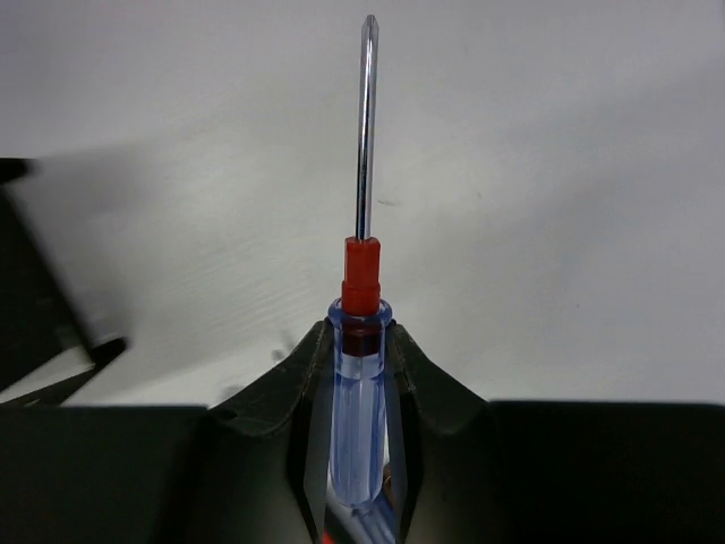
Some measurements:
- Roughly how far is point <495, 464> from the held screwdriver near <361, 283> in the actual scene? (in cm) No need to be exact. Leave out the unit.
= 11
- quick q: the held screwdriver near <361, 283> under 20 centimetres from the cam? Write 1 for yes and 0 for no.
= 1
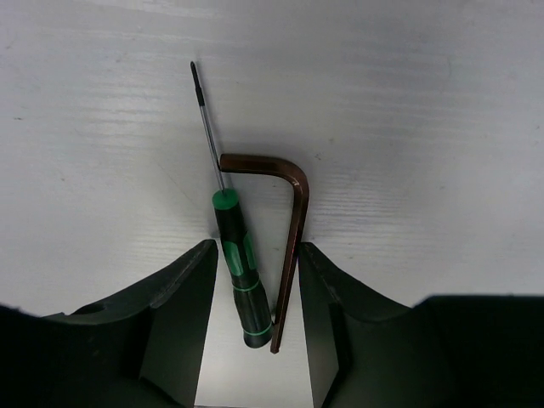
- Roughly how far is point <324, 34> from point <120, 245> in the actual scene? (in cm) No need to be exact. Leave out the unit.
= 12
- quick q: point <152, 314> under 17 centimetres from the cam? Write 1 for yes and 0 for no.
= 1
